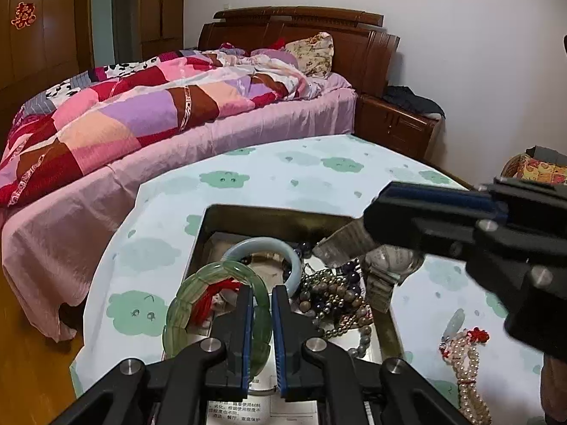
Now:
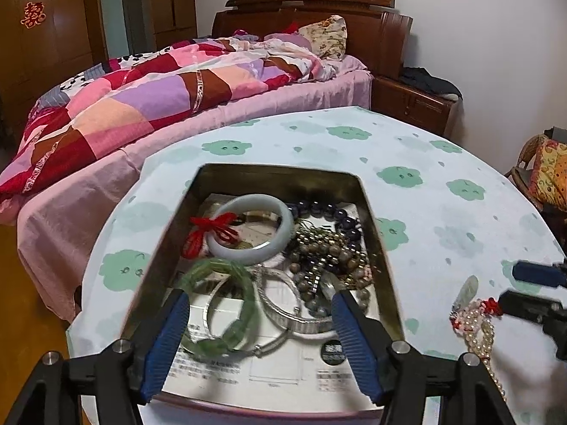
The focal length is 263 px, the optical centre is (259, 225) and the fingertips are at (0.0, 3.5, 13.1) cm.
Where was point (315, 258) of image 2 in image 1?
[323, 298]
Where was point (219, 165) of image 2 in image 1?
[225, 206]
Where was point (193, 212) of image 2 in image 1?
[200, 252]
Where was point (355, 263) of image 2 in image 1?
[358, 302]
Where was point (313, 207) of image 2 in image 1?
[315, 247]
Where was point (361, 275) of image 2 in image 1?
[363, 314]
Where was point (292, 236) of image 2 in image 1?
[301, 279]
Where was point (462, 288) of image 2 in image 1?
[450, 321]
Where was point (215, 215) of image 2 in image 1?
[224, 256]
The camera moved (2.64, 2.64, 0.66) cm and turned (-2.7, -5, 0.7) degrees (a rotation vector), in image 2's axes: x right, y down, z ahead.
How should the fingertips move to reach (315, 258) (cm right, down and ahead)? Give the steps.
In image 1: (323, 298)
Lens distortion: small
Corrected for the turn = (323, 298) rotated by (2.7, 5, -0.7) degrees = (348, 286)
Disparity in x = 348 - 315 = 33 px
Pixels from centre = 348 - 259 = 89 px
Depth = (focal length * move right - pixels from centre * move ahead) / disparity = (263 * 2.64 - 89 * 0.66) / 33 = (694.32 - 58.74) / 33 = 635.58 / 33 = 19.3 cm
Right of the camera = (x - centre x) * depth / focal length = (315 - 259) * 19.3 / 263 = 4.1 cm
Down from the camera = (y - centre y) * depth / focal length = (258 - 225) * 19.3 / 263 = 2.4 cm
Offset = (right, down, depth) - fingertips = (4.1, 2.4, 19.3) - (0.0, 3.5, 13.1) = (4.1, -1.1, 6.2) cm
Is that point where the fingertips would close? no
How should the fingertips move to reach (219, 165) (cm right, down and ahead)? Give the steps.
In image 1: (225, 206)
Lens distortion: small
Corrected for the turn = (225, 206) rotated by (2.7, 5, -0.7) degrees = (248, 194)
Disparity in x = 248 - 219 = 29 px
Pixels from centre = 248 - 259 = -11 px
Depth = (focal length * move right - pixels from centre * move ahead) / disparity = (263 * 2.64 - (-11) * 0.66) / 29 = (694.32 - (-7.26)) / 29 = 701.58 / 29 = 24.2 cm
Right of the camera ~ -3.7 cm
Down from the camera ~ -5.7 cm
Offset = (right, down, depth) - fingertips = (-3.7, -5.7, 24.2) - (0.0, 3.5, 13.1) = (-3.7, -9.2, 11.1) cm
Is that point where the fingertips would close? no
